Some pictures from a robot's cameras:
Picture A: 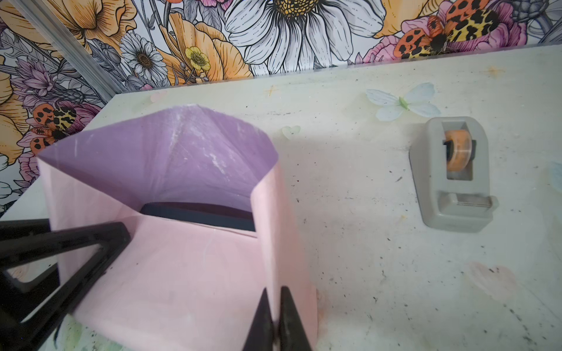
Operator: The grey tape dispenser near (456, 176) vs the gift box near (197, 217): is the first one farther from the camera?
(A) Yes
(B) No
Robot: (A)
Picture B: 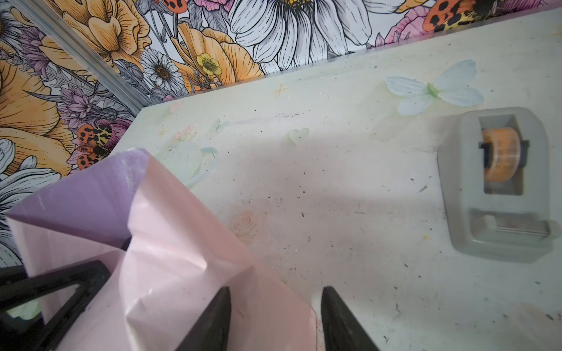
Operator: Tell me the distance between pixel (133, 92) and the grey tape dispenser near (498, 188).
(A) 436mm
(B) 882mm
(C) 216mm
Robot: (B)
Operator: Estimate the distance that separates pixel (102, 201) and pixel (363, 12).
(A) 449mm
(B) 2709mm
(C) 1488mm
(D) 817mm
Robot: (A)
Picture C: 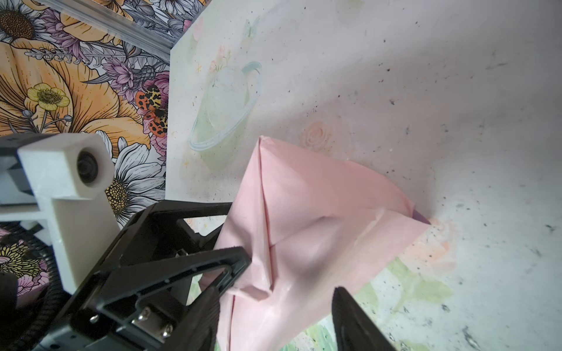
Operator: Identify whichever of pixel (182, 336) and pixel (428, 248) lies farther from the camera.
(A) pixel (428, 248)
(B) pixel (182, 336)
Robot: (A)
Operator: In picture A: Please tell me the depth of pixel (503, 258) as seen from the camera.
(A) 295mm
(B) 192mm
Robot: (B)
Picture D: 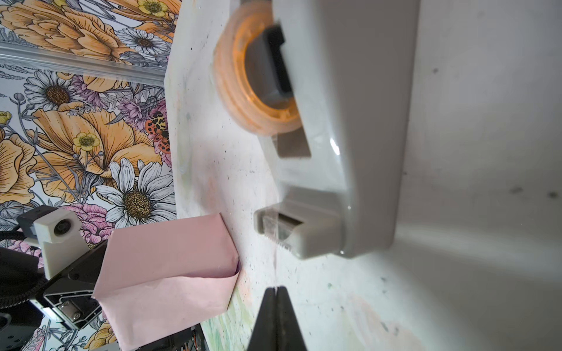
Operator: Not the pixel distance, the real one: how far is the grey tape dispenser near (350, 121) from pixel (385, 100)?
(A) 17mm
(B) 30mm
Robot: (A)
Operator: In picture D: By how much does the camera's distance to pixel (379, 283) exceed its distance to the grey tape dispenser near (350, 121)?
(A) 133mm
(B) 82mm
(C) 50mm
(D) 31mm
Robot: (D)
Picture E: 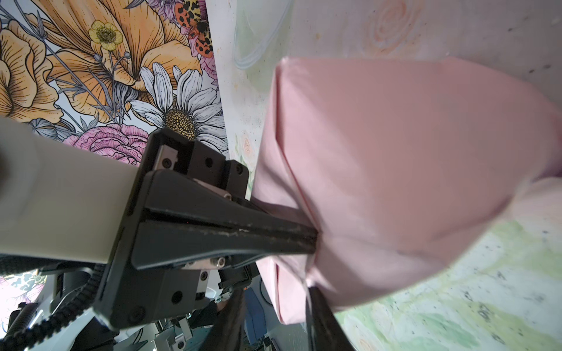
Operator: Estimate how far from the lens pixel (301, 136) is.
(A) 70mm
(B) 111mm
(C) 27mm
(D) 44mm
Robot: (A)
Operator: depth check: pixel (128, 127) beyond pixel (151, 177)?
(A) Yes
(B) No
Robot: (A)
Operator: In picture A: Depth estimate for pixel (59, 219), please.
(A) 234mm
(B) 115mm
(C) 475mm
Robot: (B)
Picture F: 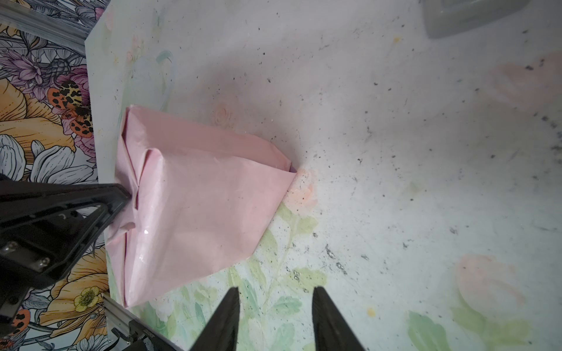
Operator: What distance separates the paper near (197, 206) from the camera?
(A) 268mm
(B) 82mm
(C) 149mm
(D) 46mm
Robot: (C)
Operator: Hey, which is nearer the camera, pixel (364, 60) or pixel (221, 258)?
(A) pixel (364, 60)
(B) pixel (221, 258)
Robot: (A)
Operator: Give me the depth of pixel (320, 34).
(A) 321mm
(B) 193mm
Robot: (B)
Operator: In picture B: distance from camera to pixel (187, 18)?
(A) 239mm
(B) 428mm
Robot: (B)
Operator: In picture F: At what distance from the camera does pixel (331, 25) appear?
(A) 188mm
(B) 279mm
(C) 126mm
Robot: (A)
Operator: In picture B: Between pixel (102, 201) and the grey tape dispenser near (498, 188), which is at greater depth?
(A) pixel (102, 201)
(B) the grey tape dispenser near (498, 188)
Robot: (B)
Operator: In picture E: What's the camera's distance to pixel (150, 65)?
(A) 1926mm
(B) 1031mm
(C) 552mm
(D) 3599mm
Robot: (C)
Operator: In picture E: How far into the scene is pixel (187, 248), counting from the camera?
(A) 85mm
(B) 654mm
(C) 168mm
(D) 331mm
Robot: (A)
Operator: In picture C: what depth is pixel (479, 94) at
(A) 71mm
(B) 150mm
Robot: (B)
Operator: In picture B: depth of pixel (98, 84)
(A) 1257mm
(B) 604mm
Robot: (B)
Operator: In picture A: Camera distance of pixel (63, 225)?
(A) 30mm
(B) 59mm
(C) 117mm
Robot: (C)
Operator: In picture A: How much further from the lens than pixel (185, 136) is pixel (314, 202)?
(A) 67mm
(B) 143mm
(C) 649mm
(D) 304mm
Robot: (B)
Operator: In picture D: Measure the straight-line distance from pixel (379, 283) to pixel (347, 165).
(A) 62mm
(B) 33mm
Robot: (A)
